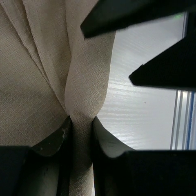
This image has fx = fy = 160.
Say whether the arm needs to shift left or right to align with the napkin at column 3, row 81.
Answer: Left.
